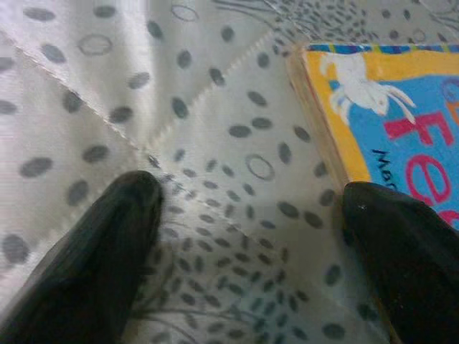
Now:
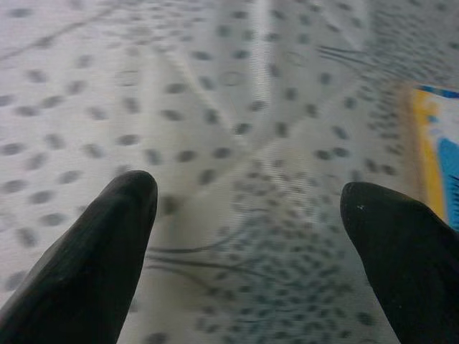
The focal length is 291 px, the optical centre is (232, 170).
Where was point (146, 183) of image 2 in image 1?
on the gripper
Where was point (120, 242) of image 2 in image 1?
on the gripper
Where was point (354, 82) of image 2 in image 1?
[264, 35]
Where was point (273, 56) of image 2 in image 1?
[152, 11]
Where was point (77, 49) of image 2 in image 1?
out of view
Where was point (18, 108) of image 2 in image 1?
out of view
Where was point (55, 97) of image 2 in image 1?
out of view
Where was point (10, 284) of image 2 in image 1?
out of view
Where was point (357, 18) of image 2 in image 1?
out of view
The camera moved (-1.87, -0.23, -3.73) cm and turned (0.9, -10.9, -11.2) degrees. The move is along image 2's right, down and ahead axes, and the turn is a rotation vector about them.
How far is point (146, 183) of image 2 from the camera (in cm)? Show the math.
Match in image 1: it moves with the camera, so can't triangulate
Estimated depth ≈ 9.0 cm
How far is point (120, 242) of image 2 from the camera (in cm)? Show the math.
Match in image 1: it moves with the camera, so can't triangulate
Estimated depth ≈ 6.8 cm
